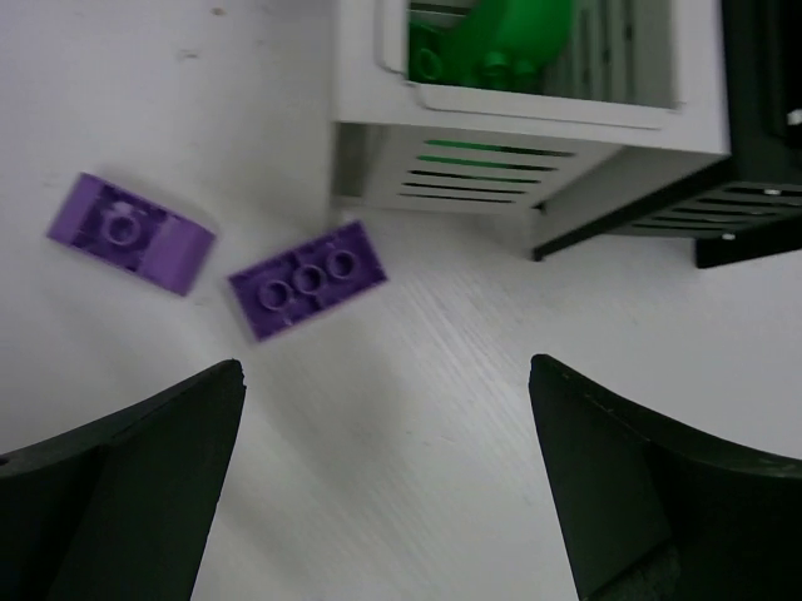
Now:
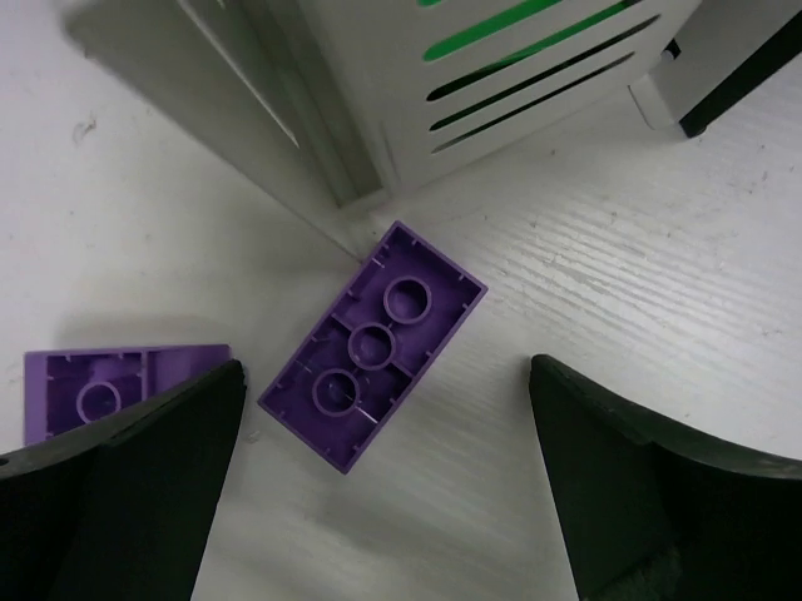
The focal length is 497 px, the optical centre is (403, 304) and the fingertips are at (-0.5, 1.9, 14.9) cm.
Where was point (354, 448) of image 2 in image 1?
[271, 331]
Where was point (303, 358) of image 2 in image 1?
[267, 267]
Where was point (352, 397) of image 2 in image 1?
[282, 303]
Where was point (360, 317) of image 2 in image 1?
[309, 260]
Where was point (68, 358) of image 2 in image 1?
[116, 191]
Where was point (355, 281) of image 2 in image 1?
[317, 240]
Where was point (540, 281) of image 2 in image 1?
[418, 295]
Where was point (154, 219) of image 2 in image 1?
[204, 136]
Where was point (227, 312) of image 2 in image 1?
[224, 217]
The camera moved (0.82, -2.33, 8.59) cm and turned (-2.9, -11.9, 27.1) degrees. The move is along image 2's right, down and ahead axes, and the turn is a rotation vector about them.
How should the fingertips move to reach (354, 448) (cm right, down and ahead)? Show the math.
In image 1: (271, 331)
Lens distortion: small
With the camera's turn undone = (271, 331) rotated by (2.9, 11.9, -27.1) degrees = (394, 338)
Disparity in y = 338 − 448 = -110 px
Pixels from centre = 338 − 304 = 34 px
Depth = (focal length × move down − pixels from centre × move ahead) ÷ disparity = (497 × (-2.33) − 34 × 8.59) ÷ (-110) = (-1158.01 − 292.06) ÷ (-110) = -1450.07 ÷ (-110) = 13.2 cm
Right of the camera = (x − centre x) × depth ÷ focal length = (354 − 403) × 13.2 ÷ 497 = -1.3 cm
Down from the camera = (y − centre y) × depth ÷ focal length = (448 − 304) × 13.2 ÷ 497 = 3.8 cm
From the fingertips = (right, down, depth) − fingertips = (-1.3, 3.8, 13.2) − (-0.5, 1.9, 14.9) = (-0.8, 1.9, -1.7) cm
Between the fingers? maybe
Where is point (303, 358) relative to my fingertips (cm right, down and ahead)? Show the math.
In image 1: (267, 267)
Lens distortion: small
With the camera's turn undone = (267, 267) rotated by (2.9, 11.9, -27.1) degrees = (362, 285)
Disparity in y = 285 − 358 = -73 px
Pixels from centre = 285 − 304 = -19 px
Depth = (focal length × move down − pixels from centre × move ahead) ÷ disparity = (497 × (-2.33) − (-19) × 8.59) ÷ (-73) = (-1158.01 − (-163.21)) ÷ (-73) = -994.8 ÷ (-73) = 13.6 cm
Right of the camera = (x − centre x) × depth ÷ focal length = (303 − 403) × 13.6 ÷ 497 = -2.7 cm
Down from the camera = (y − centre y) × depth ÷ focal length = (358 − 304) × 13.6 ÷ 497 = 1.5 cm
From the fingertips = (right, down, depth) − fingertips = (-2.7, 1.5, 13.6) − (-0.5, 1.9, 14.9) = (-2.2, -0.4, -1.3) cm
Between the fingers? maybe
